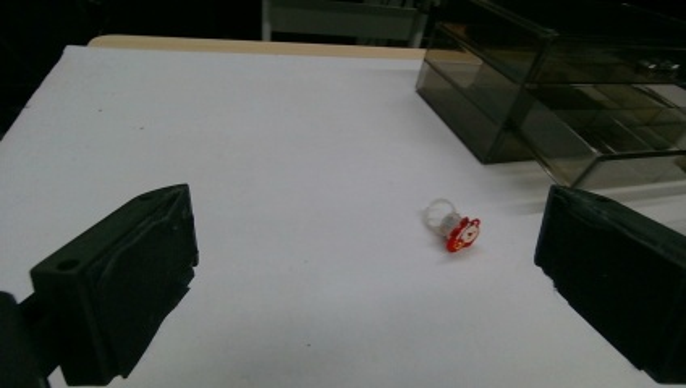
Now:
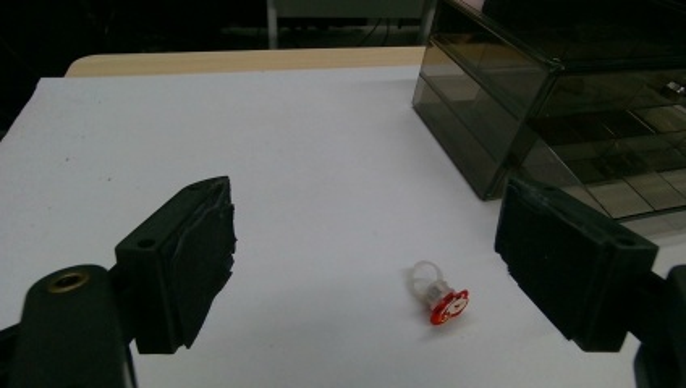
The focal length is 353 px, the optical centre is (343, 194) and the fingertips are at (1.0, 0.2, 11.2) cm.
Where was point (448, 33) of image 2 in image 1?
[452, 22]
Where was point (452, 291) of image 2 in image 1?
[466, 218]
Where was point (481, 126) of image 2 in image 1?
[483, 98]
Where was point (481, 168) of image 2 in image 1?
[482, 138]
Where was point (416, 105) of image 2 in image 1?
[419, 89]
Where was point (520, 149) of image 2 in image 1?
[518, 113]
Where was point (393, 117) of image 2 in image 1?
[398, 98]
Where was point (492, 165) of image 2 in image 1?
[493, 130]
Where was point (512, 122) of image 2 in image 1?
[511, 88]
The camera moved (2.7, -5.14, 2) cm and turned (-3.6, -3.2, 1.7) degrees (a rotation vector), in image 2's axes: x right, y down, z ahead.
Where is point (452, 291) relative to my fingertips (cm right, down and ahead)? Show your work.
Match in image 1: (466, 218)
Lens distortion: small
Corrected for the turn = (466, 218) rotated by (3.6, 3.2, -1.7) degrees = (489, 192)
Disparity in y = 192 - 291 = -99 px
Pixels from centre = 192 - 194 = -2 px
Depth = (focal length * move down - pixels from centre * move ahead) / disparity = (353 * (-5.14) - (-2) * 2) / (-99) = (-1814.42 - (-4)) / (-99) = -1810.42 / (-99) = 18.3 cm
Right of the camera = (x - centre x) * depth / focal length = (452 - 343) * 18.3 / 353 = 5.7 cm
Down from the camera = (y - centre y) * depth / focal length = (291 - 194) * 18.3 / 353 = 5.0 cm
Offset = (right, down, depth) - fingertips = (5.7, 5.0, 18.3) - (1.0, 0.2, 11.2) = (4.7, 4.8, 7.1) cm
Between the fingers? no
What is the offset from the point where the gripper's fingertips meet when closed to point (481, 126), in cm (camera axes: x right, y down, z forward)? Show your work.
Match in image 1: (483, 98)
Lens distortion: small
Corrected for the turn = (483, 98) rotated by (3.6, 3.2, -1.7) degrees = (506, 66)
Disparity in y = 66 - 126 = -60 px
Pixels from centre = 66 - 194 = -128 px
Depth = (focal length * move down - pixels from centre * move ahead) / disparity = (353 * (-5.14) - (-128) * 2) / (-60) = (-1814.42 - (-256)) / (-60) = -1558.42 / (-60) = 26.0 cm
Right of the camera = (x - centre x) * depth / focal length = (481 - 343) * 26.0 / 353 = 10.2 cm
Down from the camera = (y - centre y) * depth / focal length = (126 - 194) * 26.0 / 353 = -5.0 cm
Offset = (right, down, depth) - fingertips = (10.2, -5.0, 26.0) - (1.0, 0.2, 11.2) = (9.2, -5.2, 14.8) cm
Between the fingers? no
